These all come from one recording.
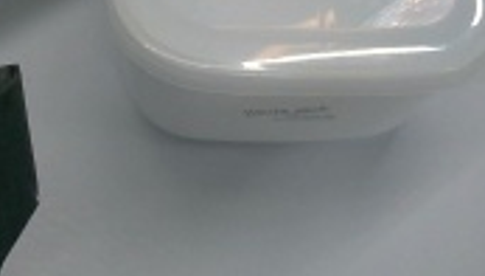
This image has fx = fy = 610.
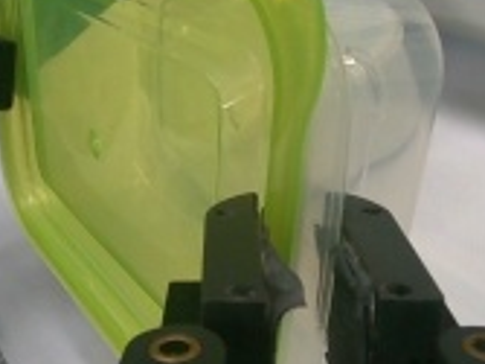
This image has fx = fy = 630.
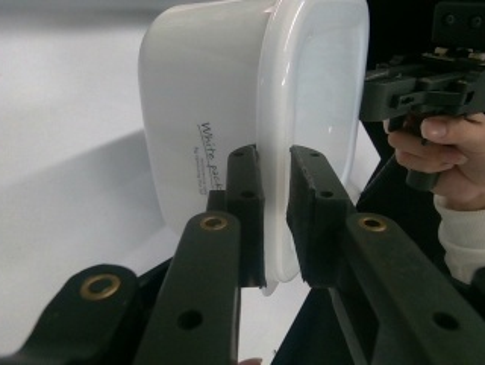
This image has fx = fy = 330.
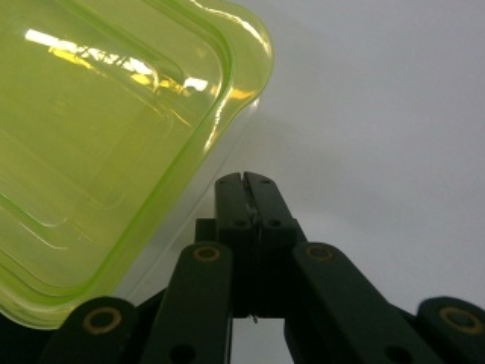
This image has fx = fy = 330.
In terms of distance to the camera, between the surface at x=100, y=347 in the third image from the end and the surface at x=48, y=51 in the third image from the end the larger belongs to the surface at x=100, y=347 in the third image from the end.
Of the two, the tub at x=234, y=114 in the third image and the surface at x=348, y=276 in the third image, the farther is the tub at x=234, y=114 in the third image.
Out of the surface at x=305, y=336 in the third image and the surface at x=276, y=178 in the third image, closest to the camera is the surface at x=276, y=178 in the third image.
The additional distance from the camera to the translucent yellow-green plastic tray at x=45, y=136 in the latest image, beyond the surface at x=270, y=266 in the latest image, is 7.6 centimetres.
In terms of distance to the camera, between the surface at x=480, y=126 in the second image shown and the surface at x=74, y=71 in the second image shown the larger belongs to the surface at x=480, y=126 in the second image shown.
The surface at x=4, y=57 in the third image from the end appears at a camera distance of 20.9 centimetres.
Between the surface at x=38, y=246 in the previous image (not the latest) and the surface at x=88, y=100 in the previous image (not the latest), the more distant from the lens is the surface at x=88, y=100 in the previous image (not the latest).
